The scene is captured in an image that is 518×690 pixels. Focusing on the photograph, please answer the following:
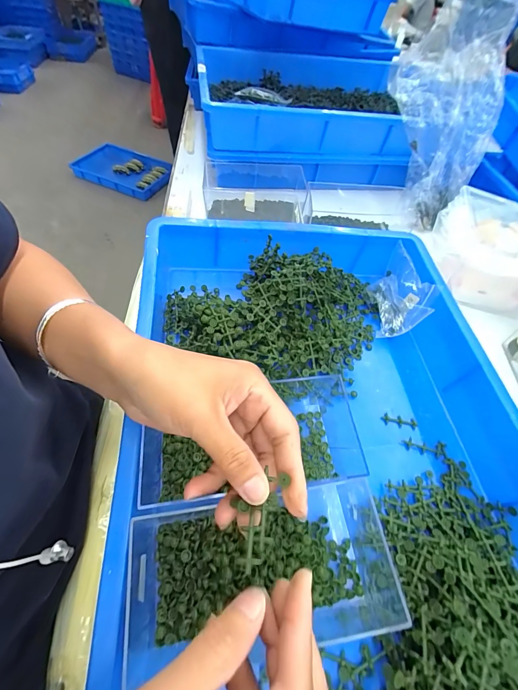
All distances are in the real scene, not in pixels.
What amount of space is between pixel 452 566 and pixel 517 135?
30.30 inches

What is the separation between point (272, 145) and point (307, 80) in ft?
1.266

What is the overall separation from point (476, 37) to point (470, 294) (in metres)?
0.415

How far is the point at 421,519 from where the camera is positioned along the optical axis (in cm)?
29.4

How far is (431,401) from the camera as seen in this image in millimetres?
375

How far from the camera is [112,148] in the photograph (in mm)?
1849

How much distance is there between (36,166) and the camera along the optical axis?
1.756 meters

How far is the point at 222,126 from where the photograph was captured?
51.3 cm

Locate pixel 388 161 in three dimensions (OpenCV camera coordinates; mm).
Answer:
(258, -366, 606)

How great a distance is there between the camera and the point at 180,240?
0.390 metres

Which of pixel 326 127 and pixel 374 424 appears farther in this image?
pixel 326 127

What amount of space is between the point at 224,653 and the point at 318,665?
2.23 inches

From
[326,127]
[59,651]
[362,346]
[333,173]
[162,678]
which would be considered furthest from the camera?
[333,173]

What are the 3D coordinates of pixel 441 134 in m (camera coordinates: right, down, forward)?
(0.330, -0.381, 0.547)

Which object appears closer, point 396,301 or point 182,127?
point 396,301

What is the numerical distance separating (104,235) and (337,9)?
1.516 metres

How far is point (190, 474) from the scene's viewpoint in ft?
0.959

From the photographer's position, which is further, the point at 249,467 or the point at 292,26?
the point at 292,26

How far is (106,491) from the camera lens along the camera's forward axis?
29.9 cm

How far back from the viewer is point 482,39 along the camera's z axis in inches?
19.20

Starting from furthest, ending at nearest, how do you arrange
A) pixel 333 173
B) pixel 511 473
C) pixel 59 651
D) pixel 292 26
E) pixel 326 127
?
pixel 292 26
pixel 333 173
pixel 326 127
pixel 511 473
pixel 59 651

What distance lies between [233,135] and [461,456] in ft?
1.916

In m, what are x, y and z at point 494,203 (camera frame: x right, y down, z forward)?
(0.382, -0.230, 0.495)
